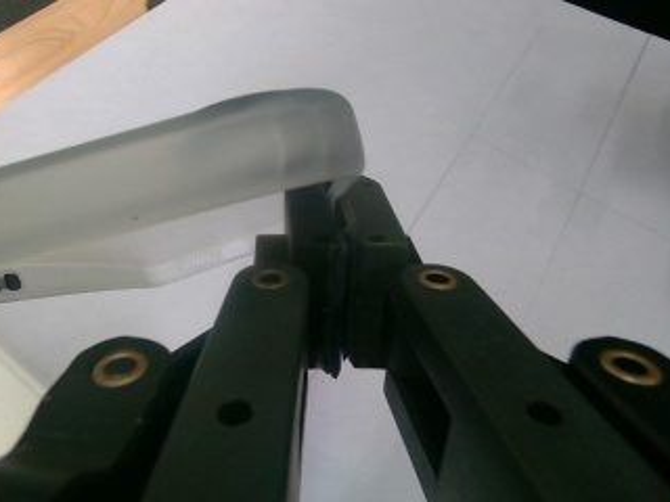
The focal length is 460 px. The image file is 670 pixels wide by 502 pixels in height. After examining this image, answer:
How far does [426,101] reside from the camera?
38.7 centimetres

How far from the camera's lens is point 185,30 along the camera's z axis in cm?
38.7

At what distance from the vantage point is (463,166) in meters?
0.357

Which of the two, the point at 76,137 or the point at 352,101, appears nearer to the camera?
the point at 76,137

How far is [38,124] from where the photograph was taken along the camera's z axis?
313mm

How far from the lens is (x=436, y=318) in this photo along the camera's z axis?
73mm

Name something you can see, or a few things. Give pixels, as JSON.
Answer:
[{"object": "translucent phone case", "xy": [114, 199]}]

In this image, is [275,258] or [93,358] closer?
[93,358]

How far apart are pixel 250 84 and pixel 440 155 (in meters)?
0.163

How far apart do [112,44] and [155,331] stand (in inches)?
10.20

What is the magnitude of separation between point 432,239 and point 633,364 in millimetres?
251

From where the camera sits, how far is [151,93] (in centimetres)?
34.5

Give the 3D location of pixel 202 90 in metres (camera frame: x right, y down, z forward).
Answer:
(-0.106, -0.128, 0.355)

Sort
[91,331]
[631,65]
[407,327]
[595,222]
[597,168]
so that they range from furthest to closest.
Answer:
[631,65]
[597,168]
[595,222]
[91,331]
[407,327]

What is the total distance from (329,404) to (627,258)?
0.239 metres

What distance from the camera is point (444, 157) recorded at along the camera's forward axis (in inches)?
14.10

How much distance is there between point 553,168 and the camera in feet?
1.217

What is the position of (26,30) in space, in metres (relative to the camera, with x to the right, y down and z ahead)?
(-0.277, -0.198, 0.383)
